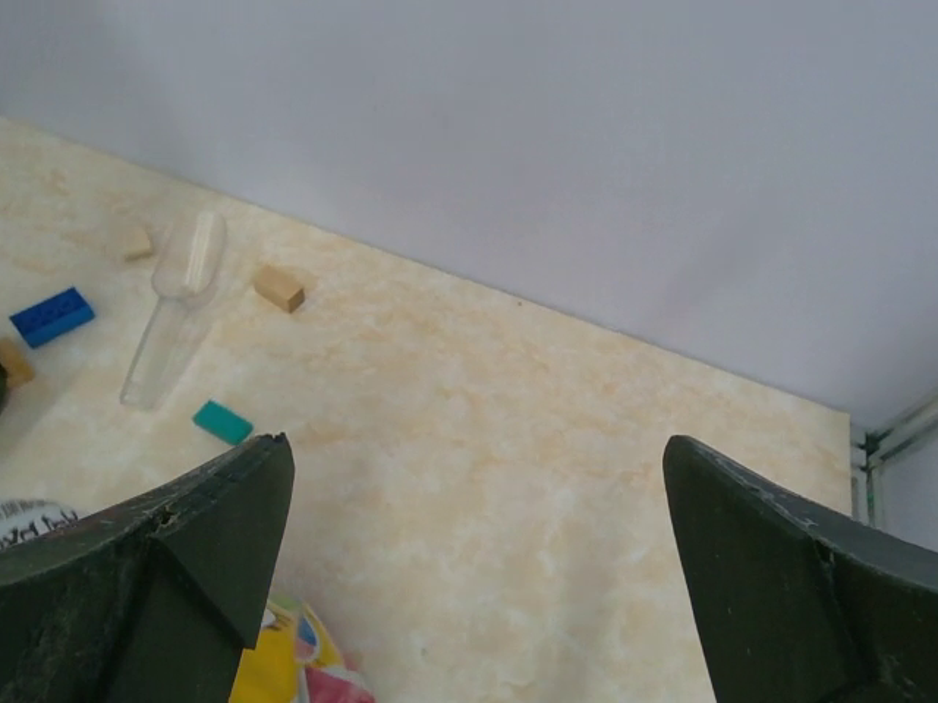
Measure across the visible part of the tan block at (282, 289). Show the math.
Real size ~ 6.0 cm
Edges: (256, 272), (301, 302)
Apparent size = sqrt((301 - 256)**2 + (302 - 272)**2) = 54 px
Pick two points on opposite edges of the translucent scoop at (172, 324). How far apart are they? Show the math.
Real size ~ 21.8 cm
Edges: (150, 408), (204, 211)
Apparent size = sqrt((204 - 150)**2 + (408 - 211)**2) = 204 px
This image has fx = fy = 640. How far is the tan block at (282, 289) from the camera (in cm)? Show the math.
Depth = focal length * real size / apparent size = 640 * 6.0 / 54 = 71.1 cm
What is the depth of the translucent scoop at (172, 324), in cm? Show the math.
Depth = focal length * real size / apparent size = 640 * 21.8 / 204 = 68.4 cm
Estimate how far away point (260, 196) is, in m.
0.761
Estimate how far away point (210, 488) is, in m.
0.105
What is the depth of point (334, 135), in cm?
65.7
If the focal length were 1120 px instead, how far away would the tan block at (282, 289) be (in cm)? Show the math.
Depth = focal length * real size / apparent size = 1120 * 6.0 / 54 = 124.4 cm
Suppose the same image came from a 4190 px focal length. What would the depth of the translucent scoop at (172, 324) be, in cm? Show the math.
Depth = focal length * real size / apparent size = 4190 * 21.8 / 204 = 447.8 cm
